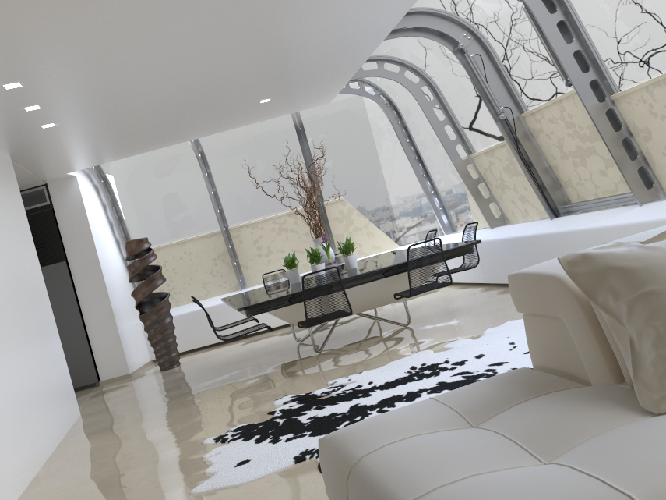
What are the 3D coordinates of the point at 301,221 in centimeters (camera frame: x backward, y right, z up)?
(-1085, -50, 44)

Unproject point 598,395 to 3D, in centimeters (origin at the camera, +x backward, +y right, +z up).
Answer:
(-209, 81, -44)

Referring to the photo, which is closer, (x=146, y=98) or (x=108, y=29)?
(x=108, y=29)

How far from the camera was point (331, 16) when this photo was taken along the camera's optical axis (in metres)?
5.61

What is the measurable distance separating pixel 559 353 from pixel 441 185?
26.9 feet

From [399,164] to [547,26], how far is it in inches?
193

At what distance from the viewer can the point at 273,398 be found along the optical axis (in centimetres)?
574

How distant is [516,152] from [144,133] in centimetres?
429

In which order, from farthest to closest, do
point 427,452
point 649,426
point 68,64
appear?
point 68,64 → point 427,452 → point 649,426

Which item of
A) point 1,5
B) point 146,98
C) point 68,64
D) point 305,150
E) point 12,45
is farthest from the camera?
point 305,150

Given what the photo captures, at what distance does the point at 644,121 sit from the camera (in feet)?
19.0

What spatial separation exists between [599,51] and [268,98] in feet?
12.1

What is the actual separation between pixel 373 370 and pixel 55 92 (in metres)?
3.48

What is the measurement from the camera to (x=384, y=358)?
6.17 metres

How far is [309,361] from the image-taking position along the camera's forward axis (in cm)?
707

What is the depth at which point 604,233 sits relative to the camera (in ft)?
20.6

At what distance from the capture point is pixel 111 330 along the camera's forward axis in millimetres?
9731

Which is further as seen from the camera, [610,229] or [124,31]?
[610,229]

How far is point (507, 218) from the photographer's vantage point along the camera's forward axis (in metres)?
9.07

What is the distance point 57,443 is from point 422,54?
5878 millimetres

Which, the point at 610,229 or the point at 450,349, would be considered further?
the point at 610,229

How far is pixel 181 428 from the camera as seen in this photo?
558 cm

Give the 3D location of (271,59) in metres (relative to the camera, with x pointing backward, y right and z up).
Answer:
(-6.41, -0.57, 1.77)
